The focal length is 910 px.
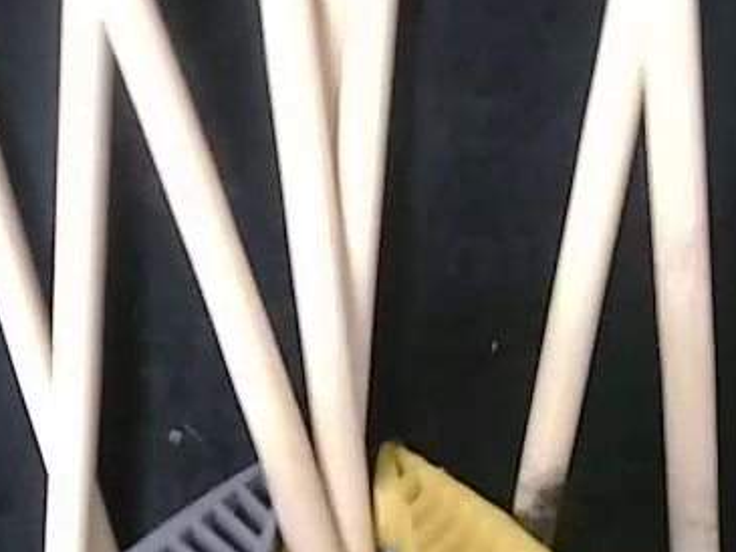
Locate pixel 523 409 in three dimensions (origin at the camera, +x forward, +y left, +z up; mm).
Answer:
(109, -19, -16)

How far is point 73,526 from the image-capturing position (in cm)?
11.4

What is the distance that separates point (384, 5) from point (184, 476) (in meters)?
0.062

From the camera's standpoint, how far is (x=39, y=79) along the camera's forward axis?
10.4 centimetres

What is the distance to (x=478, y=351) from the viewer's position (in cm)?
10.8

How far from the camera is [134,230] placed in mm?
108

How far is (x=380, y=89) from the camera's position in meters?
0.101

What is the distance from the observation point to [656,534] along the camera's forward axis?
0.110 m

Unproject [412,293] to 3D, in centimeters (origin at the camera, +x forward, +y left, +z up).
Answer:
(10.8, -0.5, -0.2)

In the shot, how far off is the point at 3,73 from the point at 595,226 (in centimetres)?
6.8

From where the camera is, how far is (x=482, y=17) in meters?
0.100

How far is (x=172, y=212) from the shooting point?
0.348 ft

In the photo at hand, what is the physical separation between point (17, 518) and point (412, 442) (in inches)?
2.02

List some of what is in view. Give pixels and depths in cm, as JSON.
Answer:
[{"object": "chopstick", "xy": [190, 204], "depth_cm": 10.2}]

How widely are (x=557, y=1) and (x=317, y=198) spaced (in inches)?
1.29
